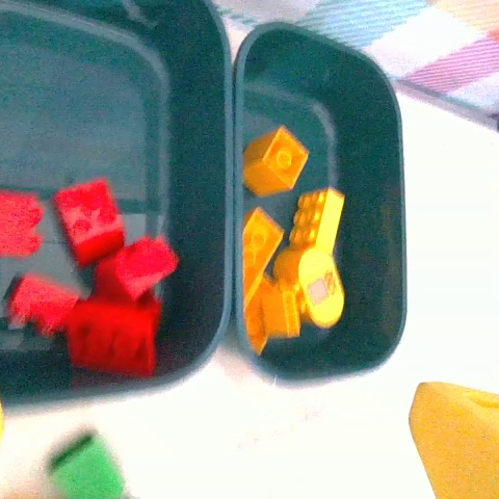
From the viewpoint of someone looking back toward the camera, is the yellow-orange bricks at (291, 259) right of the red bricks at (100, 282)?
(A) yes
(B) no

(B) no

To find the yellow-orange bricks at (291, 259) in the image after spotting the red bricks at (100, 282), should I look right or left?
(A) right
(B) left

(A) right

